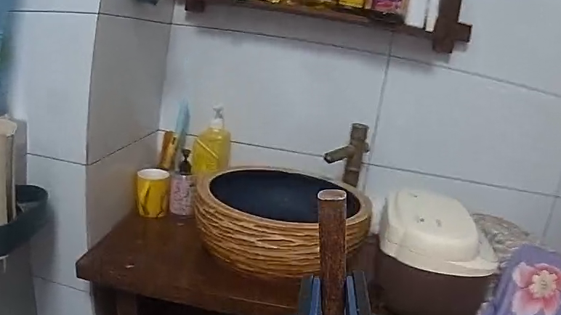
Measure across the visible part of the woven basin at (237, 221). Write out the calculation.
Physical size ≈ 34.4 cm
Opposite edges: (196, 220), (368, 225)
Apparent size = √((368 − 196)² + (225 − 220)²) = 172 px
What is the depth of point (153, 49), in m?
1.02
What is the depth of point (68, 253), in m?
0.84
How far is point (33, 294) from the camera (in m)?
0.86
